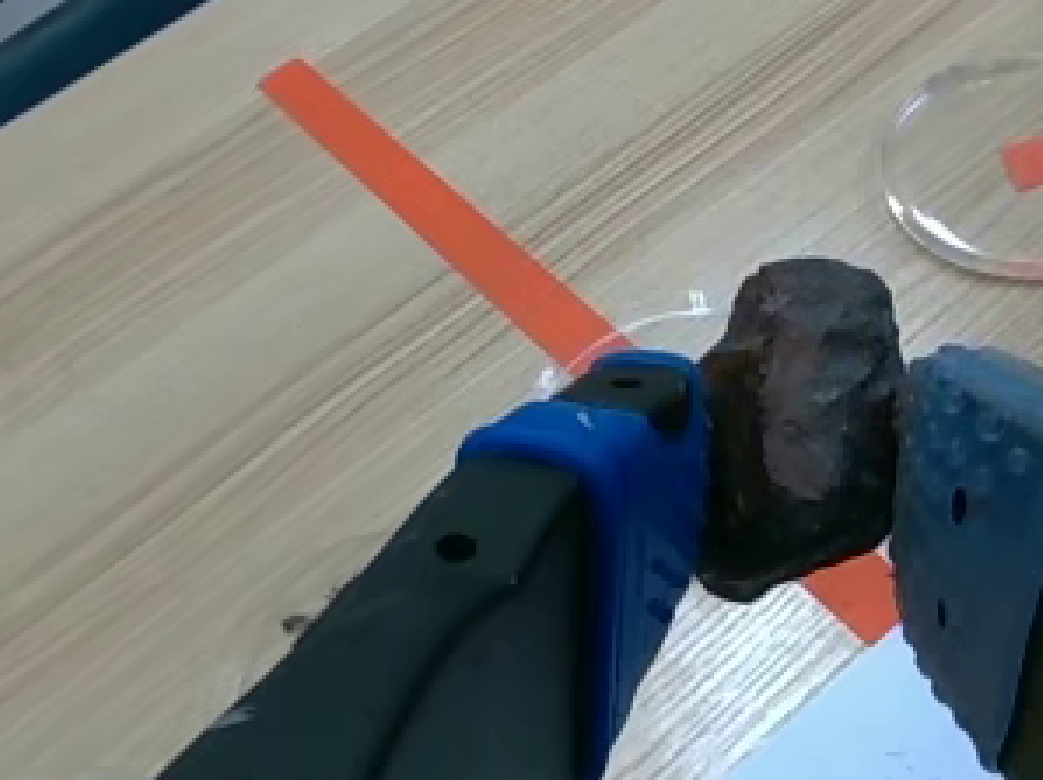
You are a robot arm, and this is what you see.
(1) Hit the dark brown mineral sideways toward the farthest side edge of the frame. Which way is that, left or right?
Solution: Left
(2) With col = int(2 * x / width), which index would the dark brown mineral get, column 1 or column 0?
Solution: Column 1
